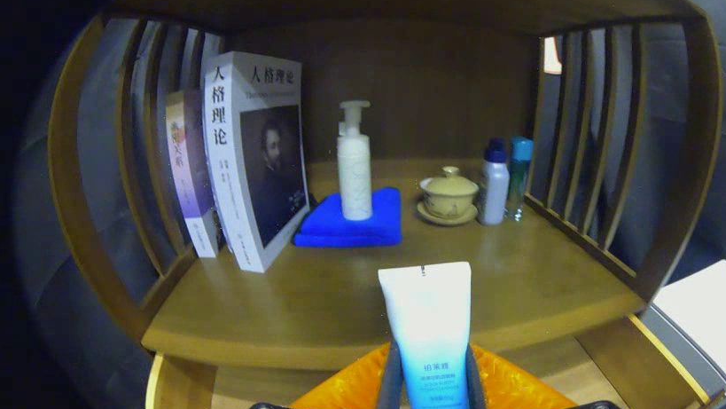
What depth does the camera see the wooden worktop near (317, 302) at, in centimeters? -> 26.3 cm.
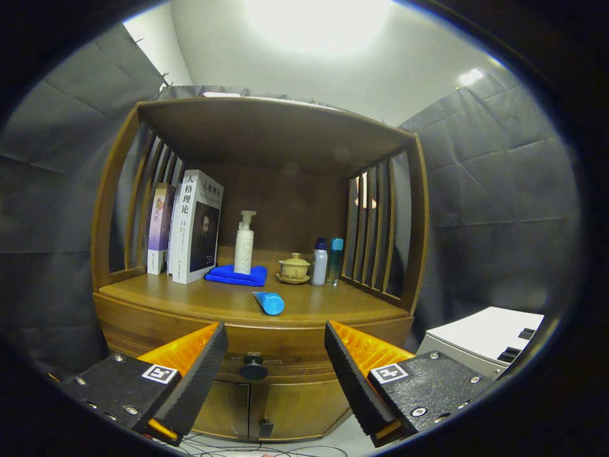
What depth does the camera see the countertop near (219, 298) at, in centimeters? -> 31.7 cm.
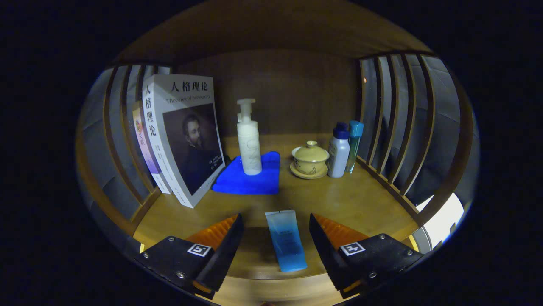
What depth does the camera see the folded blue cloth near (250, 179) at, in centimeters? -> 27.3 cm.
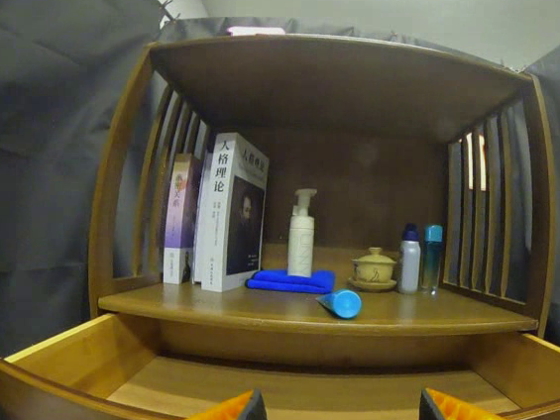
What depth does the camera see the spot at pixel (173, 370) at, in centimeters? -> 38.4 cm.
